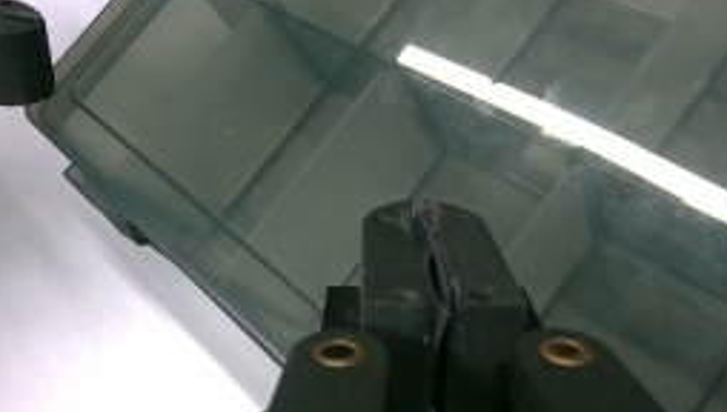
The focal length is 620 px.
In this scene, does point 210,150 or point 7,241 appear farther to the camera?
point 7,241

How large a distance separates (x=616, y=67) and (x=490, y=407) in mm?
120

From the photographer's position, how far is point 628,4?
0.172 m

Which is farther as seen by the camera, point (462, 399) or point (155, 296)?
point (155, 296)

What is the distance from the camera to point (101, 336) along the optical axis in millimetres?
197

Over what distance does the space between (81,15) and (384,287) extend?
0.828ft

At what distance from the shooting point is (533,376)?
66 millimetres

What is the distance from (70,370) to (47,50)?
99mm

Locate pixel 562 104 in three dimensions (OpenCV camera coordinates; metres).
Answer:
(0.054, -0.027, 0.168)

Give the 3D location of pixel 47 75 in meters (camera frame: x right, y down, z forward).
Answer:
(-0.088, -0.036, 0.173)

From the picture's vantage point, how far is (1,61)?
16.2 cm

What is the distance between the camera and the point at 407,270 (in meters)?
0.086

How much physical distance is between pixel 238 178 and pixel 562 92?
9.7 cm

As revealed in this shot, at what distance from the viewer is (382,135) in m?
0.151

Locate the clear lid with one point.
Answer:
(619, 90)

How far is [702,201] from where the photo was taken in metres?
0.142

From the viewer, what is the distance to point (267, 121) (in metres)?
0.188
